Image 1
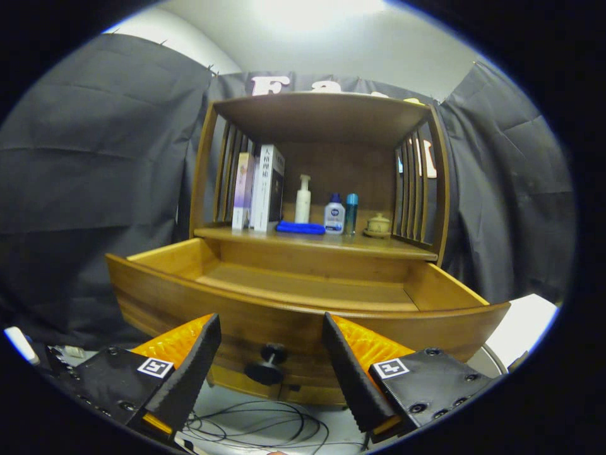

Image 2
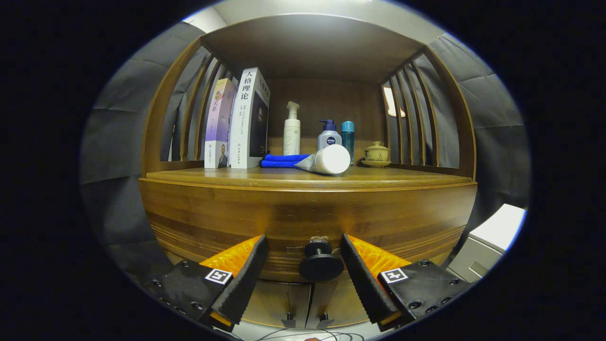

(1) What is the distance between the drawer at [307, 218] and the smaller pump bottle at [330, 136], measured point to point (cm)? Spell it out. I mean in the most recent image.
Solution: Twenty-eight centimetres
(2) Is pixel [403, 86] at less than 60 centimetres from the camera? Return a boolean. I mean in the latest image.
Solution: True
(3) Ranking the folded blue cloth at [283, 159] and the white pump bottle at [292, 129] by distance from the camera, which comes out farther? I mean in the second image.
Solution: The white pump bottle
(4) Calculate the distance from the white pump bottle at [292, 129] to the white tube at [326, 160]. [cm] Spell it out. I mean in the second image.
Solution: Twenty-four centimetres
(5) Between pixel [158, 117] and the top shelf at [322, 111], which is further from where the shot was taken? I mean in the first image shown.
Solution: Pixel [158, 117]
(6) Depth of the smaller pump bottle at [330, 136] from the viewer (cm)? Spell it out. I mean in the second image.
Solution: Thirty-seven centimetres
